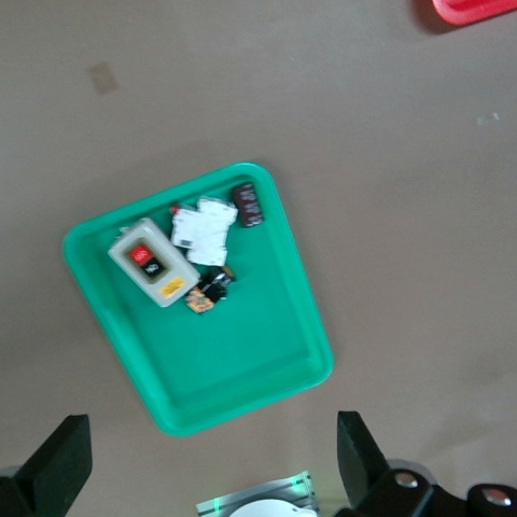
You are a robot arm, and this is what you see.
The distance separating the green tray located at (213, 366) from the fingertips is 44.0cm.
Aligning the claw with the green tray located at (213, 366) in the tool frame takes 3.1cm left and 12.3cm down.
